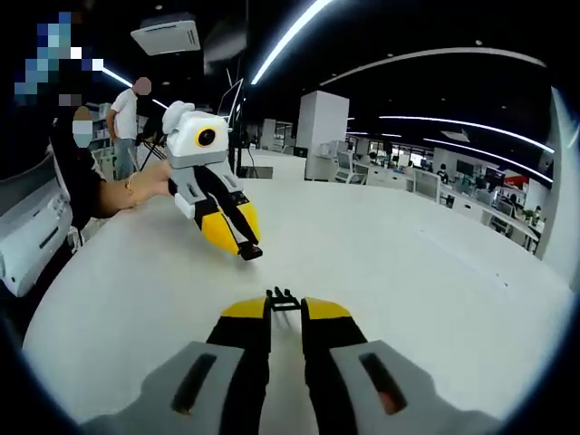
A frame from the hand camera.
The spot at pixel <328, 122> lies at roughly 439.7 centimeters from the camera.
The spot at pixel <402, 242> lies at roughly 29.2 centimeters from the camera.
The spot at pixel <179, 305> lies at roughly 13.0 centimeters from the camera.
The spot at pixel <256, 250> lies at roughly 19.0 centimeters from the camera.
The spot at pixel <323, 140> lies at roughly 451.0 centimeters from the camera.
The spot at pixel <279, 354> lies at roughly 10.7 centimeters from the camera.
